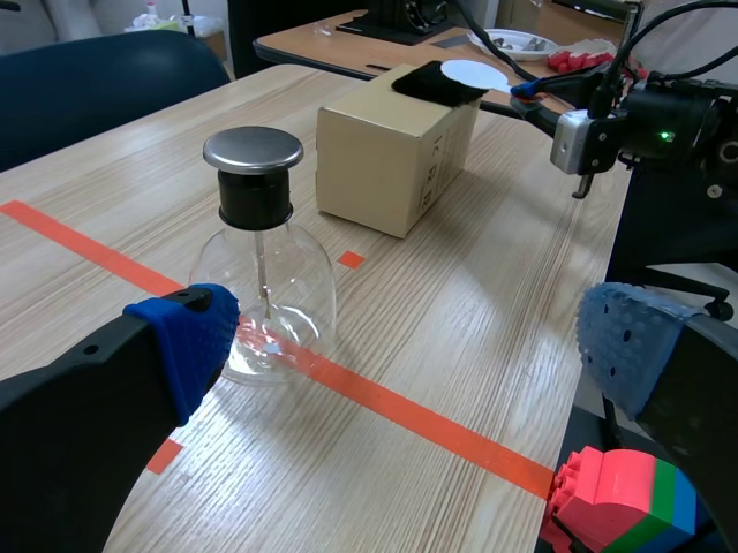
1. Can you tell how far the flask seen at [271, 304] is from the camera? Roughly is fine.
26 cm
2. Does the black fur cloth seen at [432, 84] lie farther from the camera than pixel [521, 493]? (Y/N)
Y
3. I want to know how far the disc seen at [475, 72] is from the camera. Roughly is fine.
45 cm
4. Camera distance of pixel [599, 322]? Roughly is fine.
10 cm
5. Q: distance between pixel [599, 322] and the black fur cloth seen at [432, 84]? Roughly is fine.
38 cm
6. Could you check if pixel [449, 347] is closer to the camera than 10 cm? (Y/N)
N
